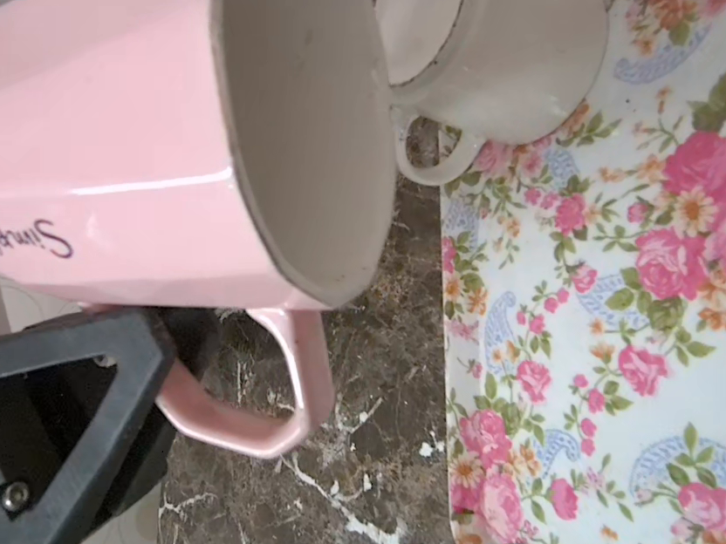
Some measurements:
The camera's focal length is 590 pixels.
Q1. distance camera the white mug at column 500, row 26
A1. I'd say 248mm.

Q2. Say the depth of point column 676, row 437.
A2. It's 242mm away.

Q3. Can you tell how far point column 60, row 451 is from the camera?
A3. About 173mm.

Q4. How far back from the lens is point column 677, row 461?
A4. Approximately 242mm.

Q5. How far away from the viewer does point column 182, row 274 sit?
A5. Roughly 112mm from the viewpoint.

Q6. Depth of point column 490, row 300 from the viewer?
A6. I'd estimate 324mm.

